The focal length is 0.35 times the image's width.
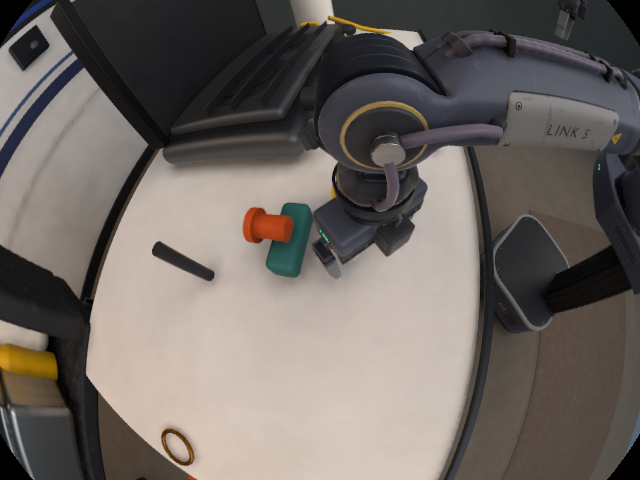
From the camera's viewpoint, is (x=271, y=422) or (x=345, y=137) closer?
(x=345, y=137)

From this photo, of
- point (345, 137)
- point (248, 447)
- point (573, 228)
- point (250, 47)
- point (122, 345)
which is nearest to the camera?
point (345, 137)

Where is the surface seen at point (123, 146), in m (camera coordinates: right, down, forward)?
(-2.065, -0.983, 1.585)

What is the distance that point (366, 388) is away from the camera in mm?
257

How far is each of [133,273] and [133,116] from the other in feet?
1.230

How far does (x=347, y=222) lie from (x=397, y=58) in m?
0.139

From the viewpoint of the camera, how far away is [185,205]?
1.468ft

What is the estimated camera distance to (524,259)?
714 mm

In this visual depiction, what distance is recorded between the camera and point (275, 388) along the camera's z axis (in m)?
0.275

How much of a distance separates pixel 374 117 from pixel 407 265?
0.899 feet

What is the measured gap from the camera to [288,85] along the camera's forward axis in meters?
0.404

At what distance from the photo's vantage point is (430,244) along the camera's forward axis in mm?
323

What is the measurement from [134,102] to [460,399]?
2.733 feet

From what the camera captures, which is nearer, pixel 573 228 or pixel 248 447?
pixel 248 447

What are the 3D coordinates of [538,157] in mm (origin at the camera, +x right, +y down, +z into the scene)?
(1838, -694, 1165)

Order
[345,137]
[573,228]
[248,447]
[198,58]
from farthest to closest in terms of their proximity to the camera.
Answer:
[573,228], [198,58], [248,447], [345,137]

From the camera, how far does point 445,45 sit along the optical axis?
6.9 cm

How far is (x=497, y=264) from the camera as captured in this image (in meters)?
0.739

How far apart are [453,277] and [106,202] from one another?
2697mm

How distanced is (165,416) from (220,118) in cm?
62.0

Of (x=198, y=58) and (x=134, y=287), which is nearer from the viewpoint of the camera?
(x=134, y=287)

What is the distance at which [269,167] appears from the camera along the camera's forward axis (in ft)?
1.448

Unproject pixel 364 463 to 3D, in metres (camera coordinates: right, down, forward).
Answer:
(0.064, 0.321, 0.205)
